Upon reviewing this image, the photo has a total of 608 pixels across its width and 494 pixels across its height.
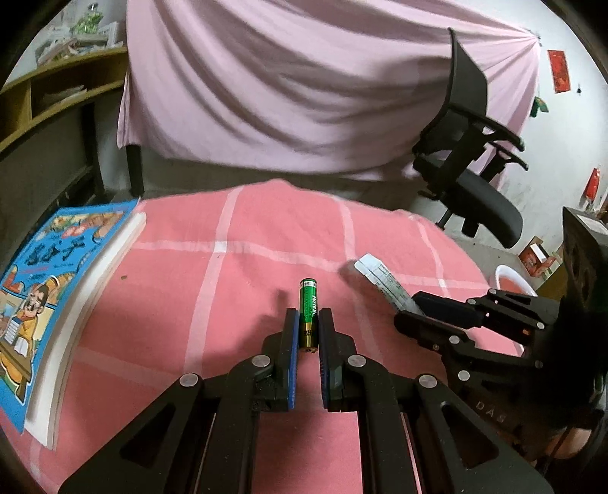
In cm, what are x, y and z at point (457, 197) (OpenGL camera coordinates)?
(42.7, 16.6, -53.8)

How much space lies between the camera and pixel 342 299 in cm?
16.2

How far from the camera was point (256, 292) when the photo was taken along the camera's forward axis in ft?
0.48

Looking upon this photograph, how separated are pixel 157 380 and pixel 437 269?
254mm

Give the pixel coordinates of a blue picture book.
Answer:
(46, 289)

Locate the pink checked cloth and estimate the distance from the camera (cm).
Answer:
(236, 289), 14.2 cm

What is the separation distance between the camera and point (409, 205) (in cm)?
115.0

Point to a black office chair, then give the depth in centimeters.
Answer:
(471, 160), 45.9 centimeters

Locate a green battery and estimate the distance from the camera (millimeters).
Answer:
(308, 309), 120 millimeters

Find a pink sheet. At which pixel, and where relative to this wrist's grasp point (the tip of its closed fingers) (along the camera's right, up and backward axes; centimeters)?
(304,87), offset (-0.2, 61.9, -52.7)

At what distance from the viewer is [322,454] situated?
82 mm

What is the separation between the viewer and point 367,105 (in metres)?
0.72

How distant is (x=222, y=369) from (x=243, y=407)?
0.190 feet

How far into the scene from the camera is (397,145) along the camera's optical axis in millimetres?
835

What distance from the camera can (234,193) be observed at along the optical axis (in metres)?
0.20

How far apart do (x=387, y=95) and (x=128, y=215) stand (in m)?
0.90

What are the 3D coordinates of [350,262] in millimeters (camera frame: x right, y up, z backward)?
(37, -5, -188)

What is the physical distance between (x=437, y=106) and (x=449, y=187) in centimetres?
45.4

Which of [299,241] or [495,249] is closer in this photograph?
[299,241]

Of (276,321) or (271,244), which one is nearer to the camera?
(276,321)

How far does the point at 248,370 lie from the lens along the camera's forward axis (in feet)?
0.23

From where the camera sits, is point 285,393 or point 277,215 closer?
point 285,393
